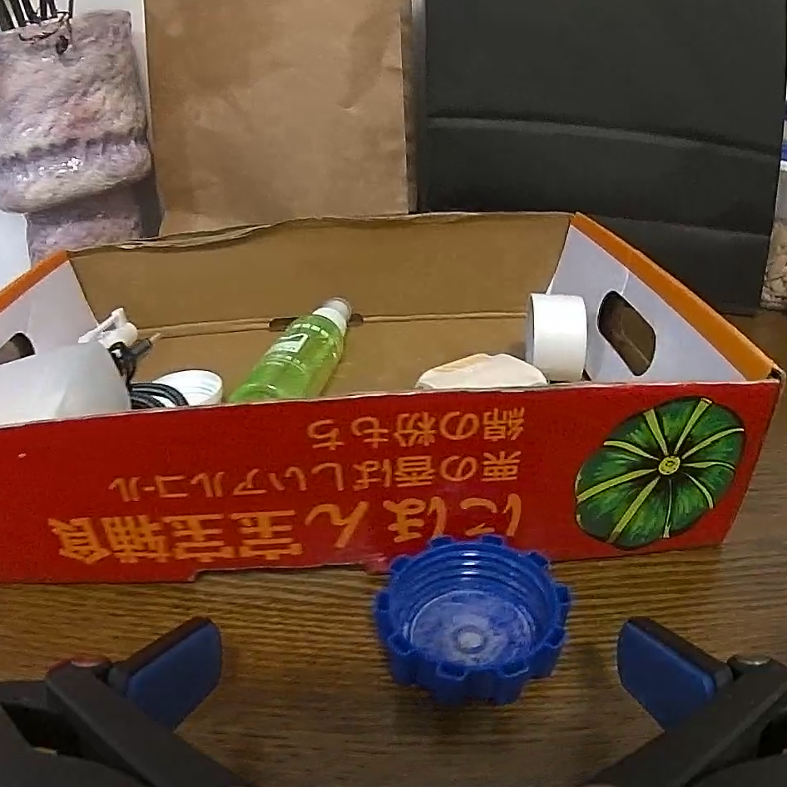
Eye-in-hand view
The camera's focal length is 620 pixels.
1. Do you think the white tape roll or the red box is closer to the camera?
red box
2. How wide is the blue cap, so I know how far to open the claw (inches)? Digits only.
2.0
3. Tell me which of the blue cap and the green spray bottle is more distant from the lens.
green spray bottle
